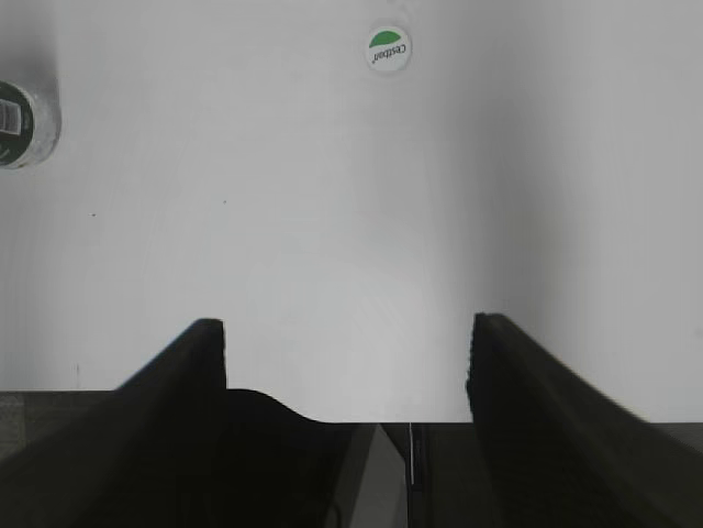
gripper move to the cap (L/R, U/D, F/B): 3.2 centimeters to the right, 4.2 centimeters up and 27.2 centimeters forward.
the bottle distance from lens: 35.7 centimeters.
